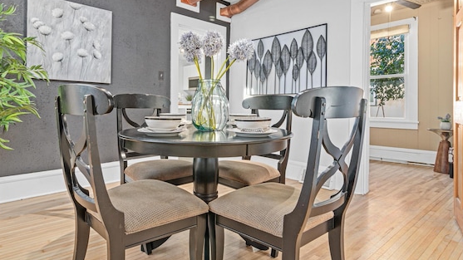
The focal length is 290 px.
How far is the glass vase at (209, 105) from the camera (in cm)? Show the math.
Edges: (209, 79), (209, 131)
True size ≈ 30.5 cm
Size in the image = 131 − 79 = 52 px
Depth = focal length × true size ÷ size in the image = 290 × 30.5 ÷ 52 = 170.1 cm
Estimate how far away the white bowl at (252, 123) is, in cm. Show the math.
Edges: (234, 123), (270, 123)
True size ≈ 19.1 cm
Size in the image = 270 − 234 = 36 px
Depth = focal length × true size ÷ size in the image = 290 × 19.1 ÷ 36 = 153.9 cm
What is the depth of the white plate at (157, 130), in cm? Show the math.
Edges: (137, 130), (183, 129)
True size ≈ 23.5 cm
Size in the image = √((183 − 137)² + (130 − 129)²) = 46 px
Depth = focal length × true size ÷ size in the image = 290 × 23.5 ÷ 46 = 148.2 cm
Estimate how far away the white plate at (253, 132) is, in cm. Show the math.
Edges: (229, 131), (278, 130)
True size ≈ 24.7 cm
Size in the image = √((278 − 229)² + (131 − 130)²) = 49 px
Depth = focal length × true size ÷ size in the image = 290 × 24.7 ÷ 49 = 146.2 cm
